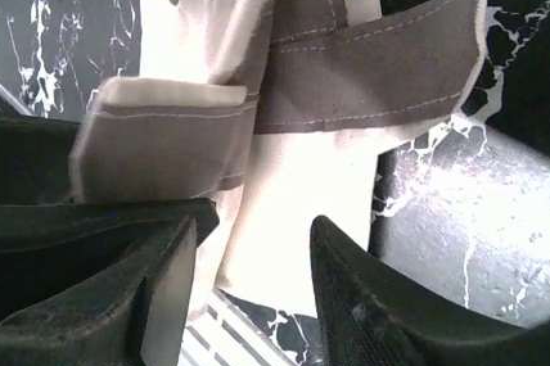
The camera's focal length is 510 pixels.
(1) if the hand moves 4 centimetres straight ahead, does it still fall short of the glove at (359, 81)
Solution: Yes
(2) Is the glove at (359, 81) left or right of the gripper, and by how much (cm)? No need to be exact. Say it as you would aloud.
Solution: Right by four centimetres
